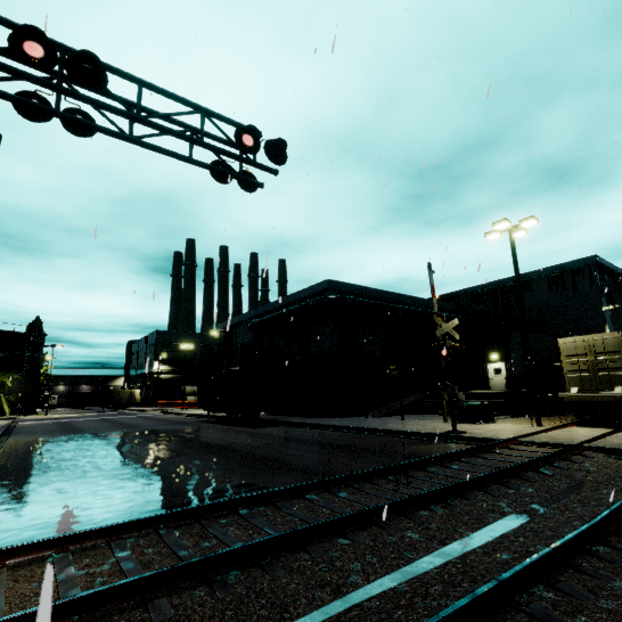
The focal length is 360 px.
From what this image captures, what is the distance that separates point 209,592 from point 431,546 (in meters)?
3.09

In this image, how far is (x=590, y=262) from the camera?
40.0 metres

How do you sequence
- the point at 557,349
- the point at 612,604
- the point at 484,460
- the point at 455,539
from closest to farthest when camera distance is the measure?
1. the point at 612,604
2. the point at 455,539
3. the point at 484,460
4. the point at 557,349

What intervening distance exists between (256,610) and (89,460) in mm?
12795

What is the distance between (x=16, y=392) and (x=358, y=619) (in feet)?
220

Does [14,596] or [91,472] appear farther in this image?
[91,472]

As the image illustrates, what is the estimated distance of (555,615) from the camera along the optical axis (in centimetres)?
328

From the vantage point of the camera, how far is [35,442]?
20.3 metres

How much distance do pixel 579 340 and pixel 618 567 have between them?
15988 millimetres

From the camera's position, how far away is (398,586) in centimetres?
414

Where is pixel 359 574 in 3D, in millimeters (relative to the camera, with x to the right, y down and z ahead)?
(601, 3250, 4390)

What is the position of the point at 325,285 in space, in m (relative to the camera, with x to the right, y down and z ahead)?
(1.18, -1.97, 29.02)

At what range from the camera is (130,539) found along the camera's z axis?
560 centimetres

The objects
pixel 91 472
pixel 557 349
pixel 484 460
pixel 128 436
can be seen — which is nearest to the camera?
pixel 484 460

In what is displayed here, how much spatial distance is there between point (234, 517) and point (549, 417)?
23.0 m

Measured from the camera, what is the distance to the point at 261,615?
12.0 feet

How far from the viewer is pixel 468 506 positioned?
21.4 ft

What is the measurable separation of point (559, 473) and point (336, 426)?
516 inches

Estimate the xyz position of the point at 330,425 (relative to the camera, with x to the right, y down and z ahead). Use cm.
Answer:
(119, 672, 2107)

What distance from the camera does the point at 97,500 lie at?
27.1 ft

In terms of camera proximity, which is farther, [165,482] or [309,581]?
[165,482]

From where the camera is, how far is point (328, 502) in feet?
23.2

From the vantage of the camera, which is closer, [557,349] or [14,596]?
[14,596]
